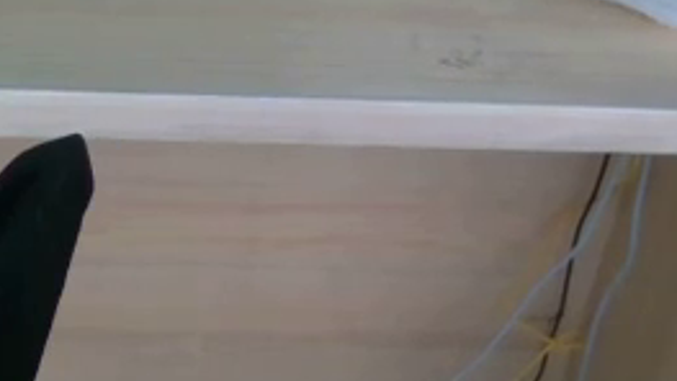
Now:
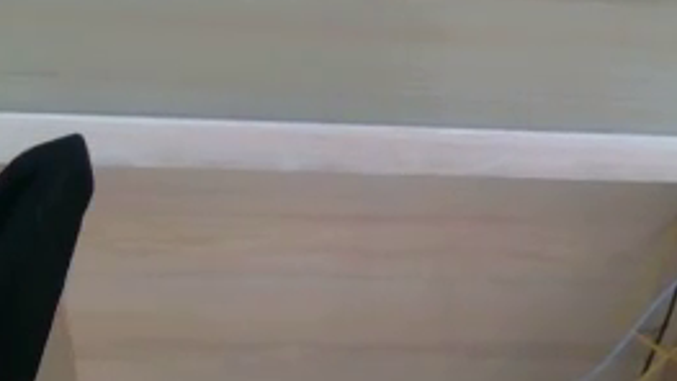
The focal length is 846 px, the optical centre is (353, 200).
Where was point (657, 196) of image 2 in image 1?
[537, 185]
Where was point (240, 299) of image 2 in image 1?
[132, 288]
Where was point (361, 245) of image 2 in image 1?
[246, 234]
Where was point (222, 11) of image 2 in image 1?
out of view
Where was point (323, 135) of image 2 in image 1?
out of view
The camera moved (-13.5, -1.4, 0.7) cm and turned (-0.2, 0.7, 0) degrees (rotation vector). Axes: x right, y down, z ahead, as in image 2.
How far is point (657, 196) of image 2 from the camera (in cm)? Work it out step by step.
Same point in image 1: (537, 185)
Lens distortion: small
Without the rotation = (537, 185) rotated by (0.2, -0.7, 0) degrees = (526, 182)
Shift in x = 526 - 657 = -131 px
Pixels from centre = 526 - 353 = 173 px
Depth = (focal length * move right - pixels from centre * move ahead) / shift = (846 * (-13.5) - 173 * 0.7) / (-131) = (-11421 - 121.1) / (-131) = -11542.1 / (-131) = 88.1 cm
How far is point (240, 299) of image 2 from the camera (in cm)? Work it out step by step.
Same point in image 1: (132, 288)
Lens distortion: small
Without the rotation = (132, 288) rotated by (0.2, -0.7, 0) degrees = (121, 285)
Shift in x = 121 - 240 = -119 px
Pixels from centre = 121 - 353 = -232 px
Depth = (focal length * move right - pixels from centre * move ahead) / shift = (846 * (-13.5) - (-232) * 0.7) / (-119) = (-11421 - (-162.4)) / (-119) = -11258.6 / (-119) = 94.6 cm
